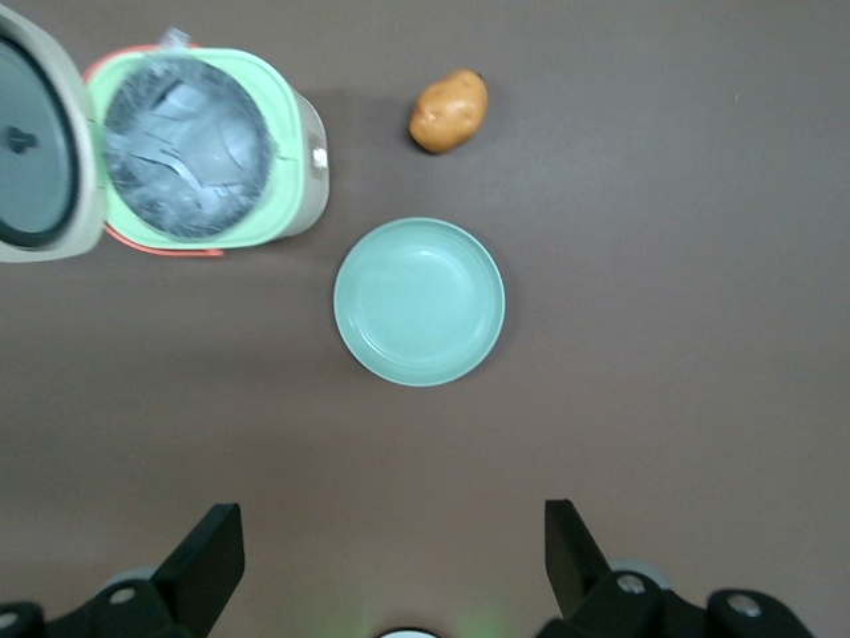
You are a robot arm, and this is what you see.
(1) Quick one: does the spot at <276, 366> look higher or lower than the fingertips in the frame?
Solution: higher
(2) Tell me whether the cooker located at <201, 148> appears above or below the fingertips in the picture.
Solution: above
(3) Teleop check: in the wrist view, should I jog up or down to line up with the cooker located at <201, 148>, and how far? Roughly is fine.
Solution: up by 16cm
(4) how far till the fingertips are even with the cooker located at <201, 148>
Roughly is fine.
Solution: roughly 27cm
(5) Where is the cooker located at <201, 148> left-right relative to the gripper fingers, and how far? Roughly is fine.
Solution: left by 18cm
